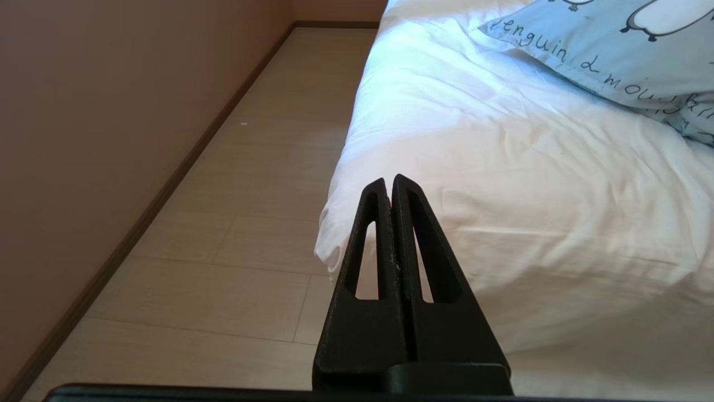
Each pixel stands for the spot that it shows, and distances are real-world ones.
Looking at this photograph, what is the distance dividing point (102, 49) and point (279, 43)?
1382 mm

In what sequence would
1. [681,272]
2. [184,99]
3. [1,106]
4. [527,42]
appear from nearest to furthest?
1. [681,272]
2. [527,42]
3. [1,106]
4. [184,99]

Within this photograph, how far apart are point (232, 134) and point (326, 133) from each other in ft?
1.305

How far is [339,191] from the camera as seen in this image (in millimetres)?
443

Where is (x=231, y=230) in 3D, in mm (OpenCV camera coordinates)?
(-396, 76, 1134)

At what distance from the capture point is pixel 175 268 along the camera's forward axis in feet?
3.389

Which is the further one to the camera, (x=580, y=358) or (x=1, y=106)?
(x=1, y=106)

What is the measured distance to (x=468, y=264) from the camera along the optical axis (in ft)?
1.302

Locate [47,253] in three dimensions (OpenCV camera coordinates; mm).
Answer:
(-729, 111, 841)

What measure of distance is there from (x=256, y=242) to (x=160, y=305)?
0.302 meters

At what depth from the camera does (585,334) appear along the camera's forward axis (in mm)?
415

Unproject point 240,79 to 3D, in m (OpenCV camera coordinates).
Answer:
(-0.563, -0.610, 1.732)

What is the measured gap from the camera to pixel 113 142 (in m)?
1.015

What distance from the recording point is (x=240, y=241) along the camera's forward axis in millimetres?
1099

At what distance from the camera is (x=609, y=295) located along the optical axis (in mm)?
376

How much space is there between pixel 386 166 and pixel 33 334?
0.935m

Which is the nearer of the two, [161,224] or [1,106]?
[1,106]

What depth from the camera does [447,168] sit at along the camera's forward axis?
421 mm

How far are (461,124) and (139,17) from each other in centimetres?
110.7

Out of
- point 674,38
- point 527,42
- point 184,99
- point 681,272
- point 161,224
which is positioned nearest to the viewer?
point 681,272

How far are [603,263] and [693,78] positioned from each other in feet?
0.861

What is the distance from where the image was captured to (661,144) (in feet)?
1.412

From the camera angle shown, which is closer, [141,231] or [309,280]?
[309,280]
